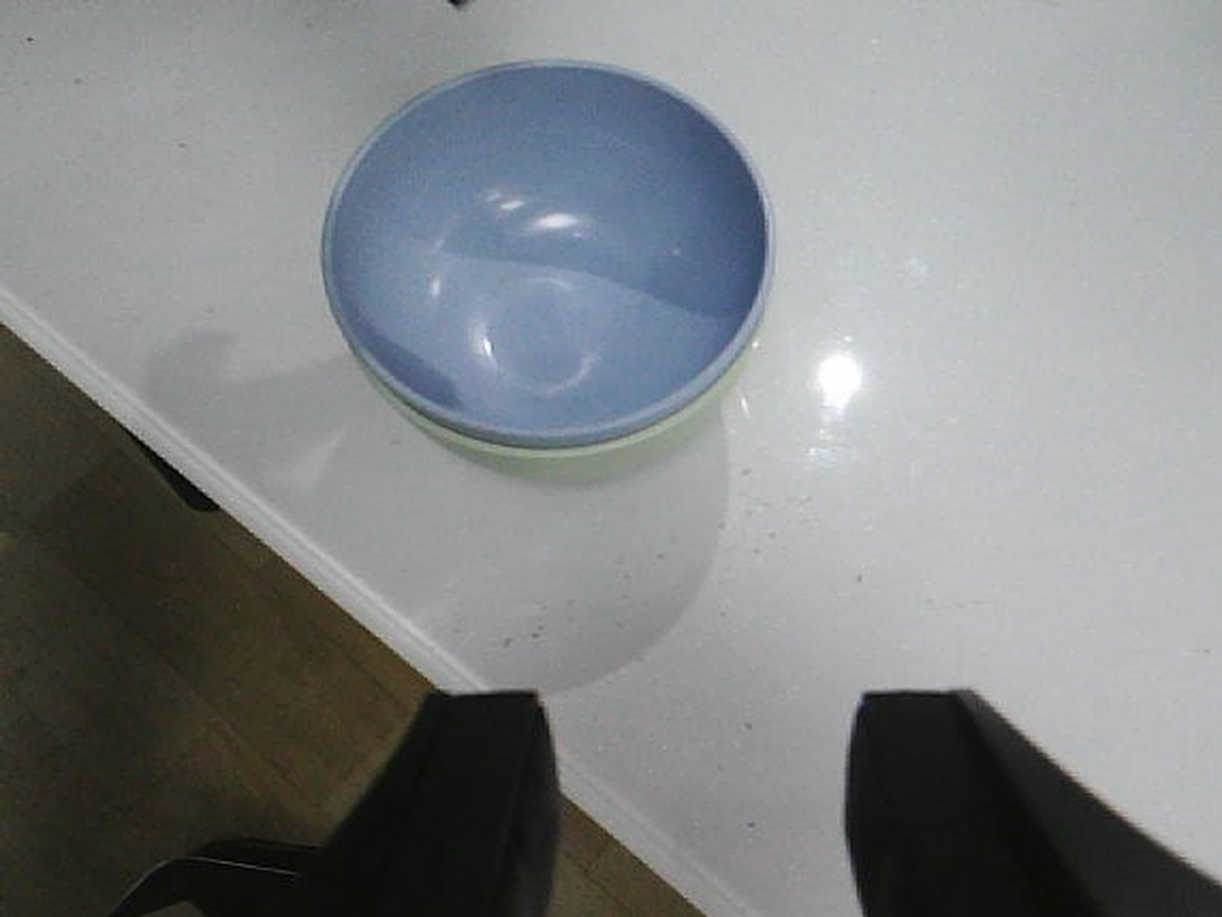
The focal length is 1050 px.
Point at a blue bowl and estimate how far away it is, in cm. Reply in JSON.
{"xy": [547, 257], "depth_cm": 37.3}
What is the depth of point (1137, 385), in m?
0.378
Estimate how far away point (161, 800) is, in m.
1.050
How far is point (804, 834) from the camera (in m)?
0.309
